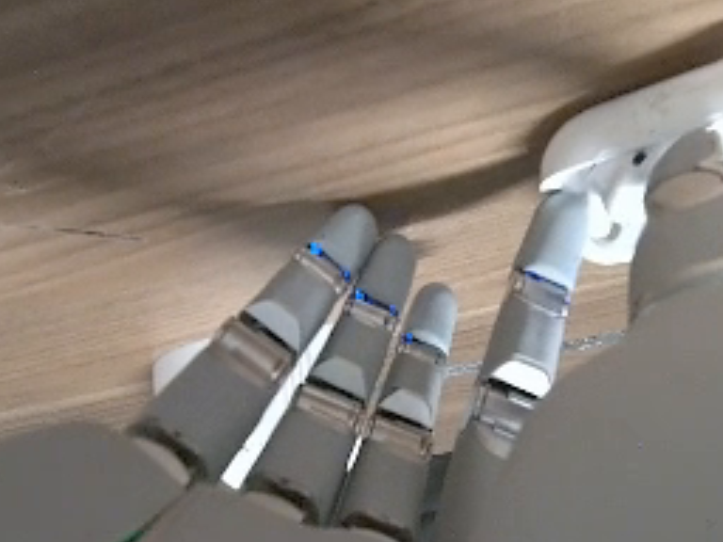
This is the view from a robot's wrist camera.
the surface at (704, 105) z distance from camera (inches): 5.1
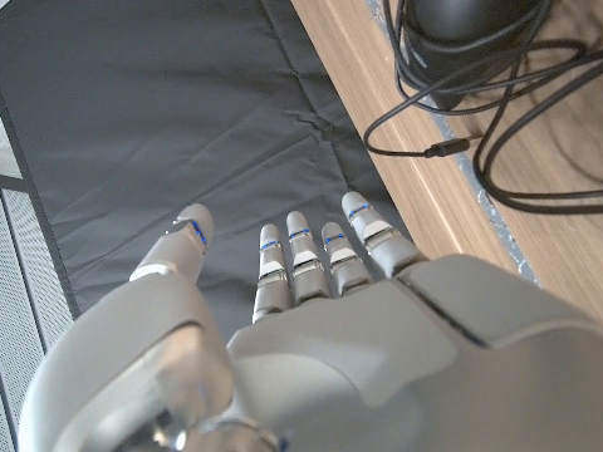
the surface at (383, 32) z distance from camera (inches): 10.5
